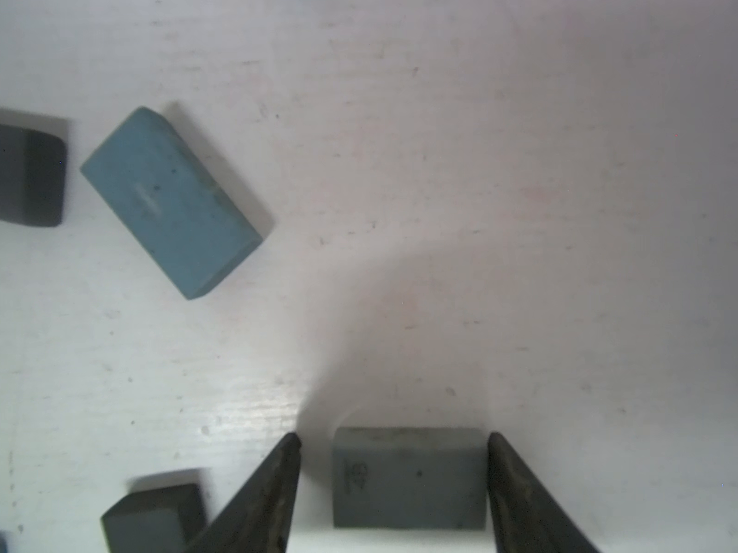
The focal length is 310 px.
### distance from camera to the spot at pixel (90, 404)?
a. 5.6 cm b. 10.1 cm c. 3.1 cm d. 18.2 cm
b.

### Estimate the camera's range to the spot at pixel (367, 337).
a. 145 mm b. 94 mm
b.

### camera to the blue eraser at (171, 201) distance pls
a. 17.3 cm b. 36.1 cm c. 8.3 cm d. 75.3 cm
c.

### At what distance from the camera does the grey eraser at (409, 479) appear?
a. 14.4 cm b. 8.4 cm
b.

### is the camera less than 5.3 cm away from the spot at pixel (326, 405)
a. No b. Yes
a.

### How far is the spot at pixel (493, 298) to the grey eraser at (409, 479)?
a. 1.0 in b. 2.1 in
b.

